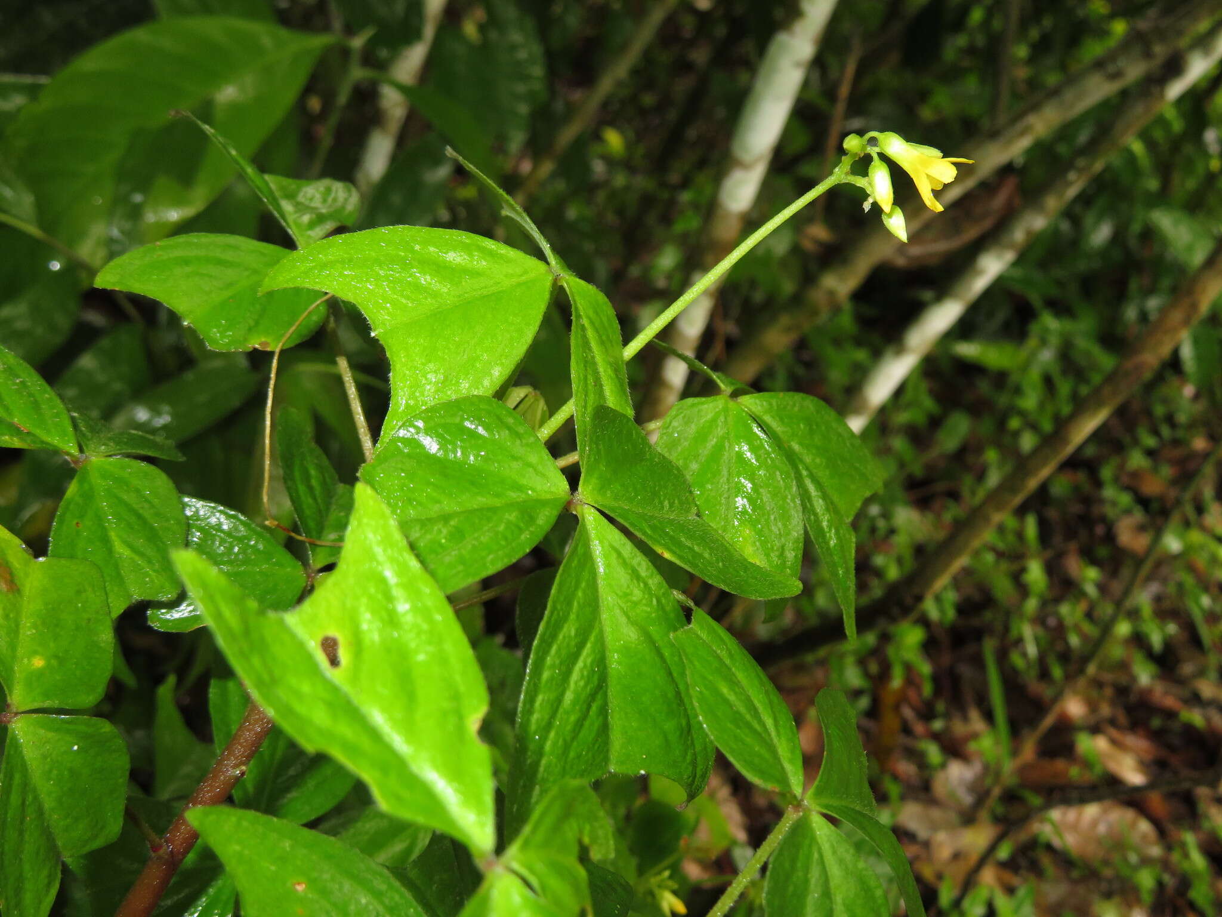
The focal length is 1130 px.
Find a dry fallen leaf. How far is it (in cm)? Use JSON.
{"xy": [1100, 831], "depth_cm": 57.9}
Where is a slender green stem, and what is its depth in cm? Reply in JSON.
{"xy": [707, 282], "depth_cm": 15.6}
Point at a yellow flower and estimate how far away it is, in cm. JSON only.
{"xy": [919, 165], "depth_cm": 16.2}
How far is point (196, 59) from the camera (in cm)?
34.3
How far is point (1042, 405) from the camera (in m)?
0.737
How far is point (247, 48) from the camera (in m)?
0.356
